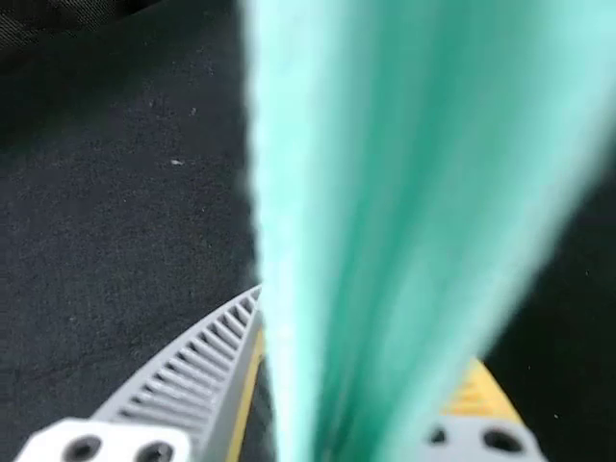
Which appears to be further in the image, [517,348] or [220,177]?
[220,177]

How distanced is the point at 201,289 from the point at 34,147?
21.0 cm

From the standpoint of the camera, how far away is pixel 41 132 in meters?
0.36

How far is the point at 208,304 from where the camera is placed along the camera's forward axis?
254 millimetres

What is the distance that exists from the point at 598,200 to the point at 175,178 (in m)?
0.26

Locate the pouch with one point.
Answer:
(404,192)

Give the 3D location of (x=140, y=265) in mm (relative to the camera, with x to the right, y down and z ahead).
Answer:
(-99, 25, 277)

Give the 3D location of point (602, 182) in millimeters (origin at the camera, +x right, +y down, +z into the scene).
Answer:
(171, -24, 247)

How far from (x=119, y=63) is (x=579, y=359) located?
0.39 meters

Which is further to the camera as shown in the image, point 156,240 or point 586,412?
point 156,240

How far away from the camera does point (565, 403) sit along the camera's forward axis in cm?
20.1

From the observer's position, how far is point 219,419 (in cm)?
8.2

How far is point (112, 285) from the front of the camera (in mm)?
273

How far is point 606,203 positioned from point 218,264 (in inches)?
8.76

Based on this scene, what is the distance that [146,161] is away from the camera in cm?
32.5

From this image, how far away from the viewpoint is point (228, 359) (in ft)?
0.31

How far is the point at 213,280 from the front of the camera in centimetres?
26.1

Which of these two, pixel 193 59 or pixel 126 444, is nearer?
pixel 126 444
